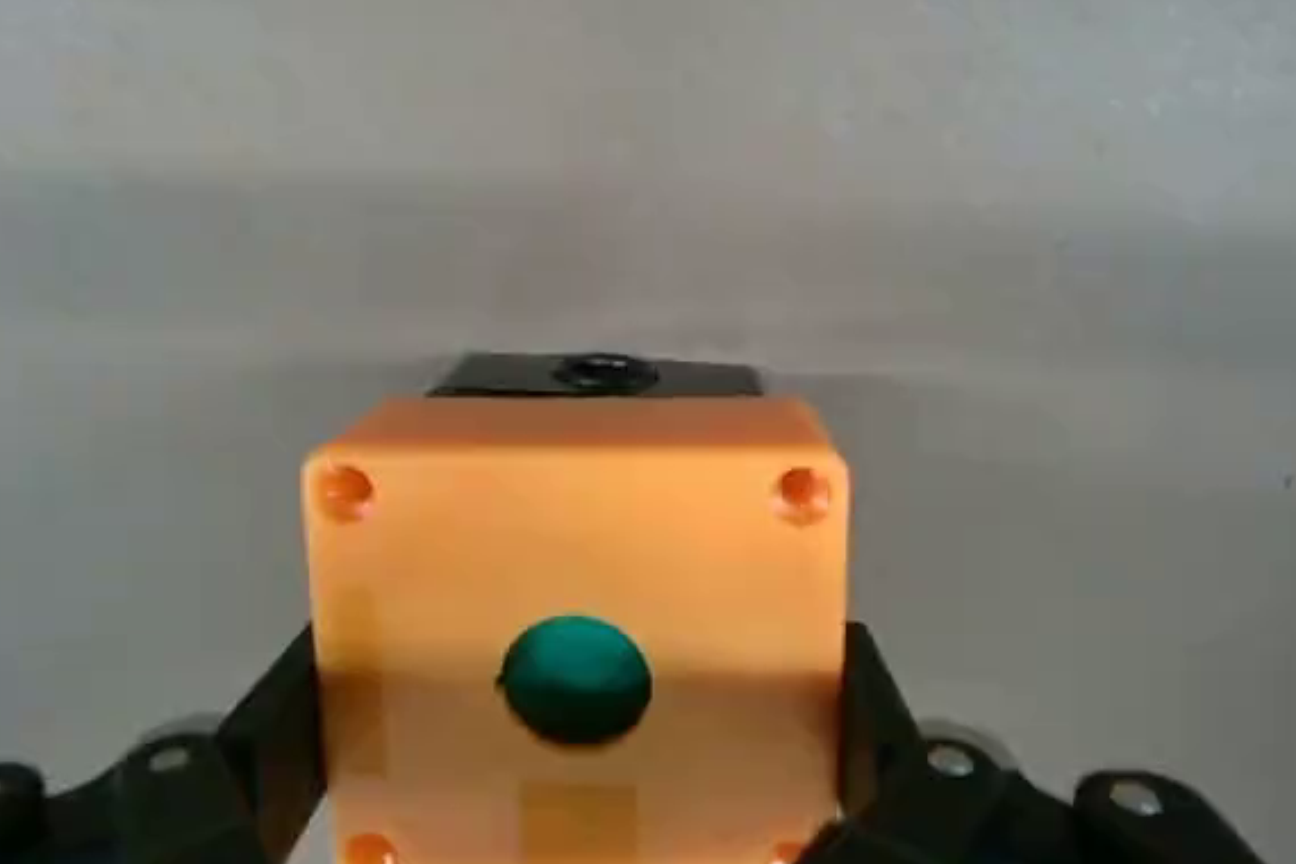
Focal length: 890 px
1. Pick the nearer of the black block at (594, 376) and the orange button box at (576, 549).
the orange button box
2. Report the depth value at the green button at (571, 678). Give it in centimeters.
13.0 centimeters
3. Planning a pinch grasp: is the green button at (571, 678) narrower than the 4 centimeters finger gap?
yes
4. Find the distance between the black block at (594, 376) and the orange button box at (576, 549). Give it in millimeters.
65 millimeters
